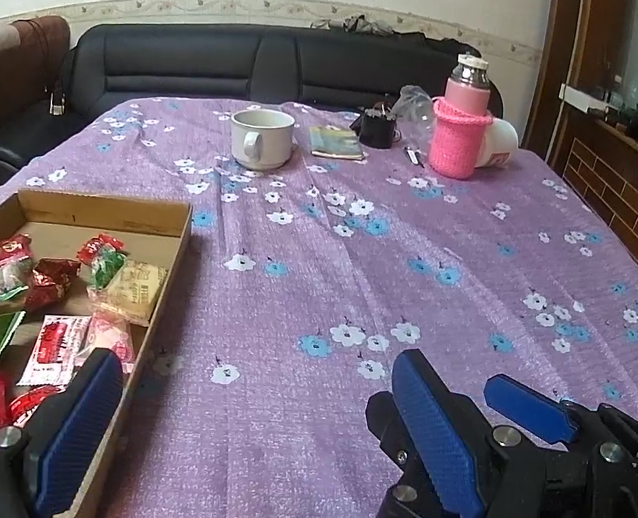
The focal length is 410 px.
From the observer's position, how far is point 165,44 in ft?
4.475

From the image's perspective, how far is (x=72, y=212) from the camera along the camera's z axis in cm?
35.2

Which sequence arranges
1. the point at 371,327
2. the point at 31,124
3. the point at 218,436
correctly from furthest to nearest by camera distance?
1. the point at 31,124
2. the point at 371,327
3. the point at 218,436

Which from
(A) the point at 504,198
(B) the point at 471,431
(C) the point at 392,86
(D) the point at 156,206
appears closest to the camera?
(B) the point at 471,431

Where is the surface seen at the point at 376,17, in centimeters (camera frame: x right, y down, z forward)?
(28.1, -103.0, 152.7)

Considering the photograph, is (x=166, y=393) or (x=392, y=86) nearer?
(x=166, y=393)

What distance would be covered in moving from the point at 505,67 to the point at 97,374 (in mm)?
2050

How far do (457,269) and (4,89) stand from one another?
1.605m

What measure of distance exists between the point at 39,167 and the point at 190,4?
1424 millimetres

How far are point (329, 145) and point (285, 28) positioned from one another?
1.121 meters

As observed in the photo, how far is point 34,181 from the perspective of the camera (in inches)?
16.01

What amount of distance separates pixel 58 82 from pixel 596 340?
1905mm

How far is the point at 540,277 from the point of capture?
40.7 cm

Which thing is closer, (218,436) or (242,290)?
(218,436)

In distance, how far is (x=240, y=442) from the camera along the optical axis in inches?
8.68

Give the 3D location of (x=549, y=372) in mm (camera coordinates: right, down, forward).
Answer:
(199, 95, 297)

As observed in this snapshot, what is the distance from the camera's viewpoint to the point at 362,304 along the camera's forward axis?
33.9cm

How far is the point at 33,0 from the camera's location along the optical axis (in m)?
1.311

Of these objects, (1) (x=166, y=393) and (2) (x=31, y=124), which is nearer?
(1) (x=166, y=393)

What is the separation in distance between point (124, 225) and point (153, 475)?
0.253 m

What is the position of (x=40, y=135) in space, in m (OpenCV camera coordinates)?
(-0.955, -0.431, 1.125)

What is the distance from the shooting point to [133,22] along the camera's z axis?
146.2 cm

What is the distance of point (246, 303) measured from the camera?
1.047 feet
